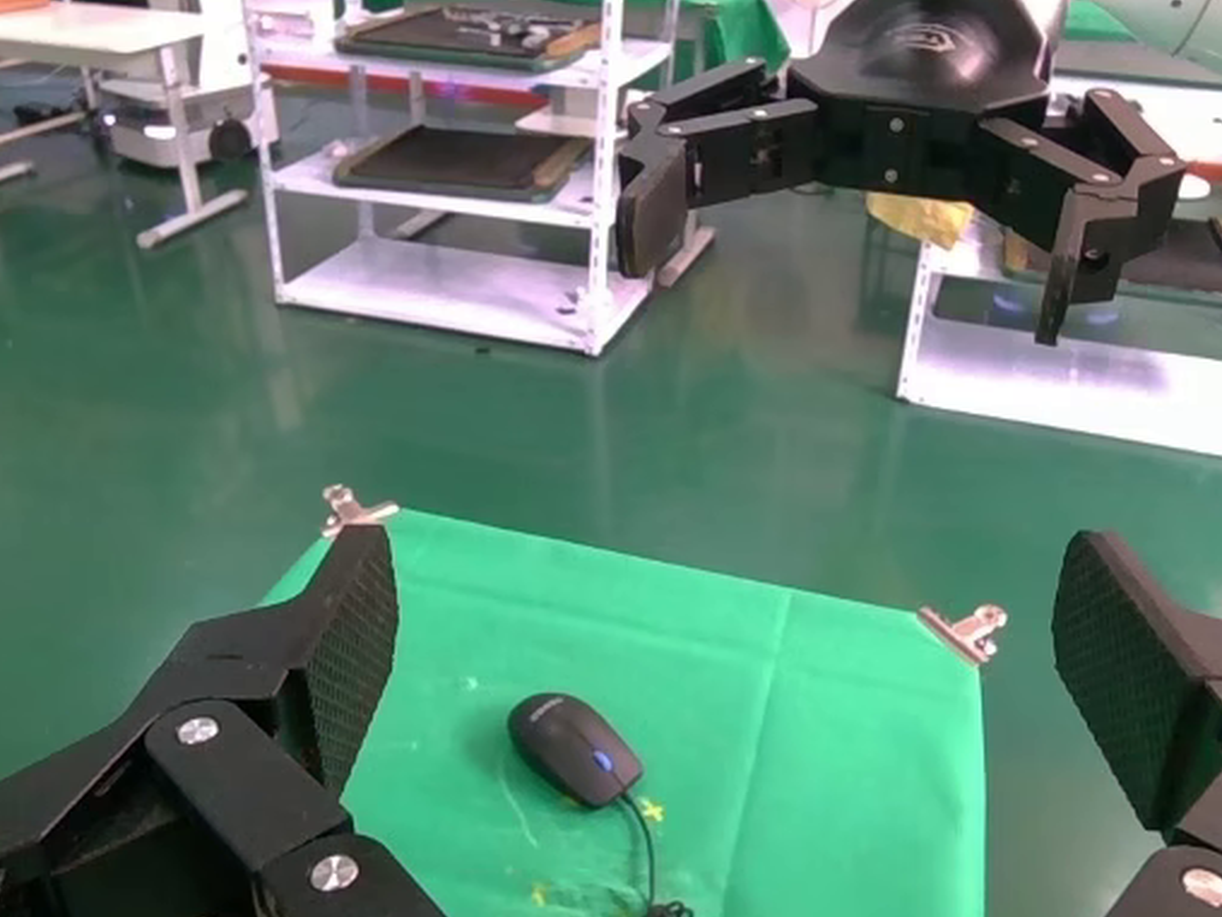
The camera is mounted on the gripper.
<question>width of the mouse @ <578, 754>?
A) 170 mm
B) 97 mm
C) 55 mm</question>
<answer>C</answer>
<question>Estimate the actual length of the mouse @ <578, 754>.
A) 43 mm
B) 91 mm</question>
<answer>B</answer>
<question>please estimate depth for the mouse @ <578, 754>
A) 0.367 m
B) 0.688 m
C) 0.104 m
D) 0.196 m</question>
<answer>B</answer>
